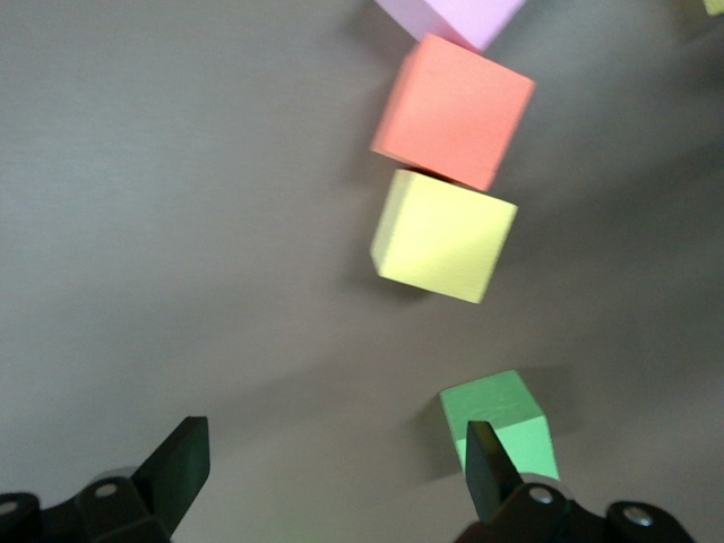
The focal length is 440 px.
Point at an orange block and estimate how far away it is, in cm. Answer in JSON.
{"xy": [456, 106], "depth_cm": 22.5}
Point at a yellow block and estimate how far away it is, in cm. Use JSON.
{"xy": [441, 234], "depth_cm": 24.2}
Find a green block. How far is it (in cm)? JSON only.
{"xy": [501, 401], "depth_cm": 30.8}
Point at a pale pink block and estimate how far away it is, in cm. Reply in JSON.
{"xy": [468, 23], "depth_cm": 21.6}
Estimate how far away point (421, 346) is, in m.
0.33
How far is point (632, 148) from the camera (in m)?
0.29
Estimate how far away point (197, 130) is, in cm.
27.5
